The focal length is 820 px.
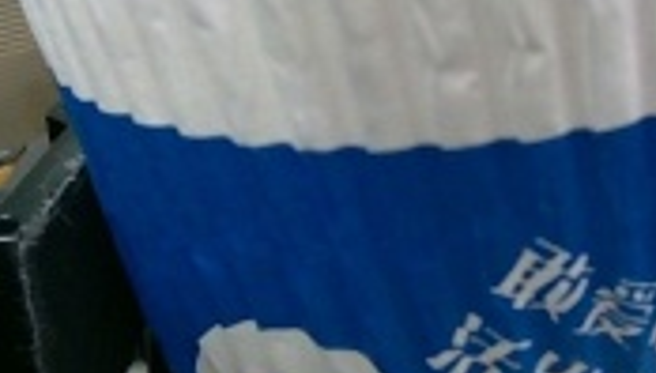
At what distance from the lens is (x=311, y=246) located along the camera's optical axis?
62 millimetres

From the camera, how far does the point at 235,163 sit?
0.060 metres

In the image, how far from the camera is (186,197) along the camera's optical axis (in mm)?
64

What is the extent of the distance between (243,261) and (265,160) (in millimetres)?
10

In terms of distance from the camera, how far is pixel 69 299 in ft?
0.255

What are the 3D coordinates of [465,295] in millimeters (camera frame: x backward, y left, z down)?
(-62, -10, 8)

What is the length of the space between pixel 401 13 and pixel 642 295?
3.0 cm

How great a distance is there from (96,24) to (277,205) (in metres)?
0.018

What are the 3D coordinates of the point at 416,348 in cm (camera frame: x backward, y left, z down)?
(-6.5, -0.7, 1.3)

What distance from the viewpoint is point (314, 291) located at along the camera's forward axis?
0.211ft

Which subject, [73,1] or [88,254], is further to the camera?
[88,254]

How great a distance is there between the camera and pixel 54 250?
0.076m

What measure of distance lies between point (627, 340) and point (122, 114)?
4.3 cm

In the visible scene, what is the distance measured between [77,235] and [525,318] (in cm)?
4.3

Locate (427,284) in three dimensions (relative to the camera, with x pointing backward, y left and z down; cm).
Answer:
(-6.2, -0.8, 0.7)

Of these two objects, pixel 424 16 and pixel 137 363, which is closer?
pixel 424 16

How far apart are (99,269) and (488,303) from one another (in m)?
0.040

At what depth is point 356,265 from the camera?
62 millimetres

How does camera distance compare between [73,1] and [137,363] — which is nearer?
[73,1]

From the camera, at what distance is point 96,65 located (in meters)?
0.062

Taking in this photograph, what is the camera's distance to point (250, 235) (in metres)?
0.063
